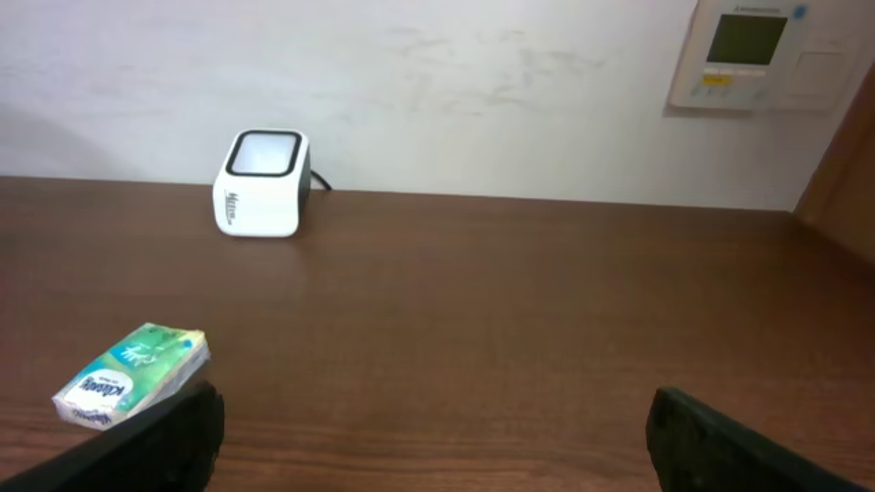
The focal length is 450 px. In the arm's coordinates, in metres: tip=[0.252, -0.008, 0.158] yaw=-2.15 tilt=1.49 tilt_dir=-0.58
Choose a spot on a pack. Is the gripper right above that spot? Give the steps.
Pack: pixel (133, 375)
Where the gripper would land: below the picture
Gap right in the picture ≈ -0.183 m
Gap up in the picture ≈ 0.134 m
Picture right, in the arm's axes = (cos(yaw), sin(yaw)) = (cos(-2.15), sin(-2.15)) = (-0.547, -0.837)
Picture up, in the arm's axes = (-sin(yaw), cos(yaw)) = (0.837, -0.547)
Move = gap right · picture right + gap up · picture up = -0.183 · (-0.547, -0.837) + 0.134 · (0.837, -0.547) = (0.212, 0.080) m
New position = tip + move = (0.252, -0.008) + (0.212, 0.080) = (0.464, 0.072) m
Distance to move = √(0.212² + 0.080²) = 0.227 m
Lined up (within 0.02 m)? 0.227 ≥ 0.02, so no
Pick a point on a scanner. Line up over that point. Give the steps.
Scanner: pixel (263, 183)
Where the gripper would land: below the picture
Gap right in the picture ≈ -0.181 m
Gap up in the picture ≈ 0.379 m
Picture right, in the arm's axes = (cos(yaw), sin(yaw)) = (cos(-2.15), sin(-2.15)) = (-0.547, -0.837)
Picture up, in the arm's axes = (-sin(yaw), cos(yaw)) = (0.837, -0.547)
Move = gap right · picture right + gap up · picture up = -0.181 · (-0.547, -0.837) + 0.379 · (0.837, -0.547) = (0.416, -0.056) m
New position = tip + move = (0.252, -0.008) + (0.416, -0.056) = (0.668, -0.064) m
Distance to move = √(0.416² + (-0.056)²) = 0.420 m
Lined up to begin with (within 0.02 m)? 0.420 ≥ 0.02, so no
